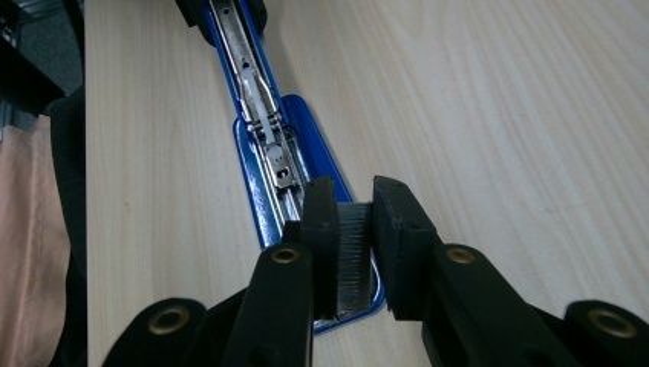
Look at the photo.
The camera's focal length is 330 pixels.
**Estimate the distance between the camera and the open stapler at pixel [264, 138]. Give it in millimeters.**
170 millimeters

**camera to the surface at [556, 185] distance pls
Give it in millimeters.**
176 millimeters

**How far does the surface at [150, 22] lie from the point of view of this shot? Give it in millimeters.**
252 millimeters

